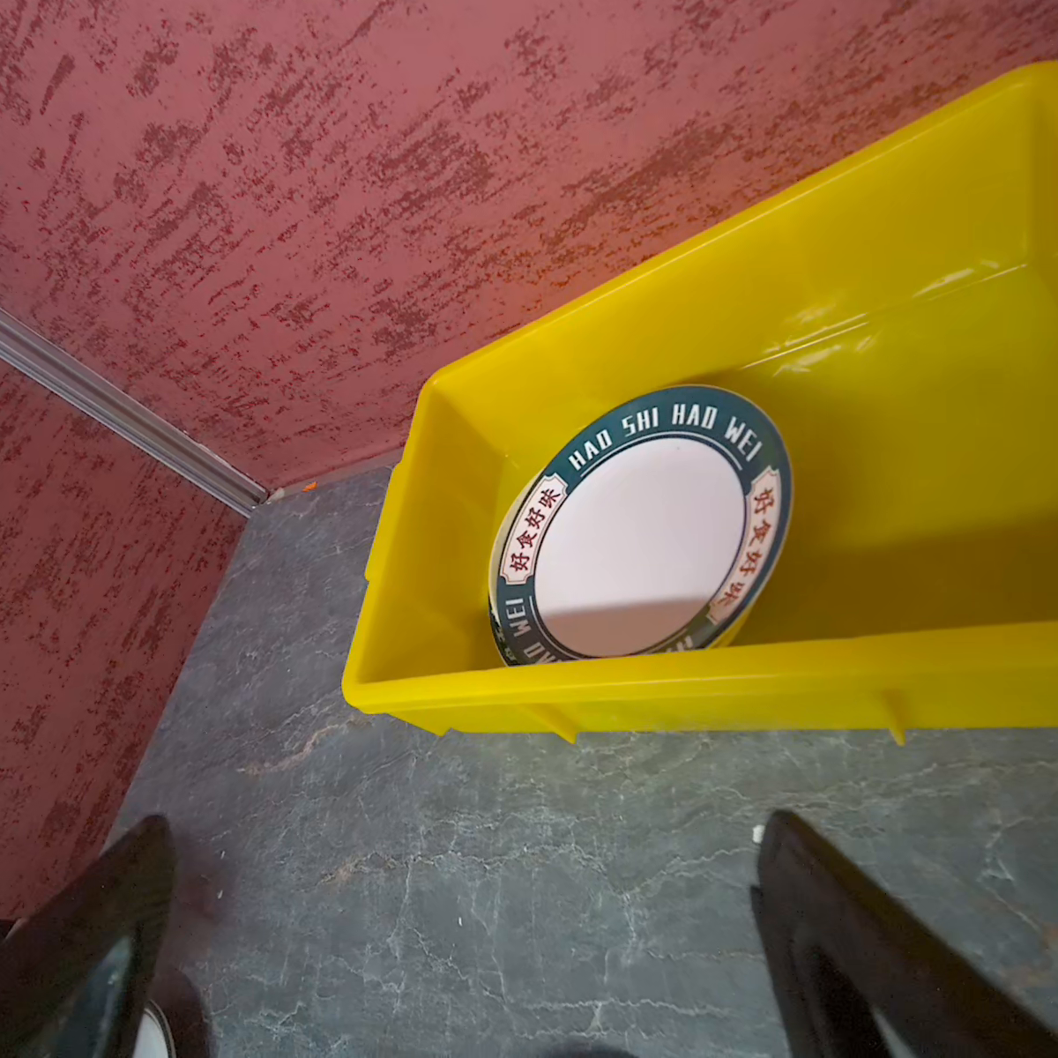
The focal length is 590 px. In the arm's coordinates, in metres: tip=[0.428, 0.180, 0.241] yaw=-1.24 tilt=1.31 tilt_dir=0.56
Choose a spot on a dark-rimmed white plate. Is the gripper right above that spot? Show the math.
Dark-rimmed white plate: at (637, 540)
Where the gripper would land: (846, 1012)
Gap right in the image ≈ -0.016 m
Gap up in the image ≈ 0.194 m
Image right, in the arm's axes = (cos(yaw), sin(yaw)) = (cos(-1.24), sin(-1.24)) = (0.325, -0.946)
Image up, in the arm's axes = (-sin(yaw), cos(yaw)) = (0.946, 0.325)
Move = gap right × image right + gap up × image up = -0.016 × (0.325, -0.946) + 0.194 × (0.946, 0.325) = (0.178, 0.078) m
New position = tip + move = (0.428, 0.180) + (0.178, 0.078) = (0.606, 0.258) m
Distance to move = √(0.178² + 0.078²) = 0.194 m
Lined up (within 0.02 m)? 0.194 ≥ 0.02, so no
